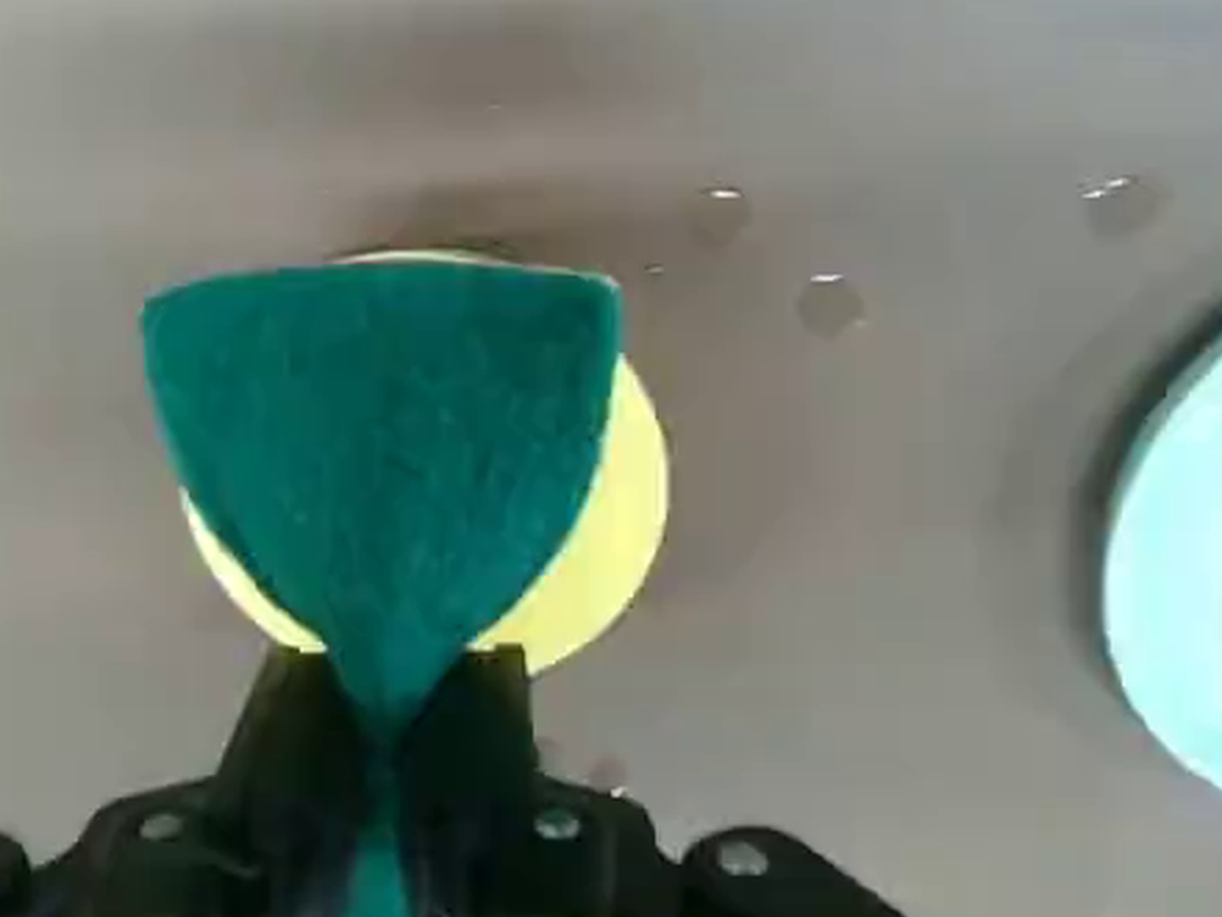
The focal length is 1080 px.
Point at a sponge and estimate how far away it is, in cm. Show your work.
Position in the image: (384, 423)
Edge pixels: (380, 262), (380, 790)
Apparent size = 790 - 262 = 528 px
Real size ≈ 6.3 cm
Distance = focal length × real size / apparent size = 1080 × 6.3 / 528 = 12.9 cm
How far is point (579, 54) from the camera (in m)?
0.266
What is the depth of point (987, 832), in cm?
33.8
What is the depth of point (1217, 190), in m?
0.264
